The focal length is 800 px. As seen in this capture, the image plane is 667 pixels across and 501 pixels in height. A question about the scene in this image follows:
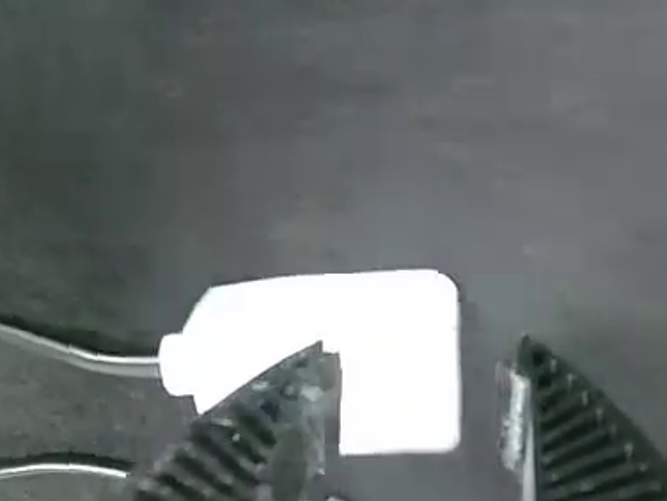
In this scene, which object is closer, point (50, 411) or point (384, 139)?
point (384, 139)

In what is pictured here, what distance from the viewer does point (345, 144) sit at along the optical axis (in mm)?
143

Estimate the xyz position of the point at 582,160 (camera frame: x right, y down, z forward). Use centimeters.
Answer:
(4.4, -1.6, 14.0)

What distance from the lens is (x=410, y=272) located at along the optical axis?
0.154 metres

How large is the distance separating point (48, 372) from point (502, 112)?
10.7 centimetres

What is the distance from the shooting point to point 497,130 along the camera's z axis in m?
0.139

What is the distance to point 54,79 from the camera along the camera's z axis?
0.471 feet

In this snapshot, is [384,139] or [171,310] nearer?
[384,139]

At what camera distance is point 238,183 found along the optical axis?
0.489ft

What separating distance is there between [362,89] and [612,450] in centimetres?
7.2

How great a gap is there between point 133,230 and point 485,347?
2.83 inches

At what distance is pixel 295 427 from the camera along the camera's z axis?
0.115m

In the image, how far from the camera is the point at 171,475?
0.101m

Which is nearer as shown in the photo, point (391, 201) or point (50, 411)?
point (391, 201)

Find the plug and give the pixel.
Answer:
[376, 350]

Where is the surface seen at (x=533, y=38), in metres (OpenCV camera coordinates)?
(0.033, -0.035, 0.132)

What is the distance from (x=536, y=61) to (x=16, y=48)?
8.8 centimetres

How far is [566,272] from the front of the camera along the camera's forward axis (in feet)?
0.494
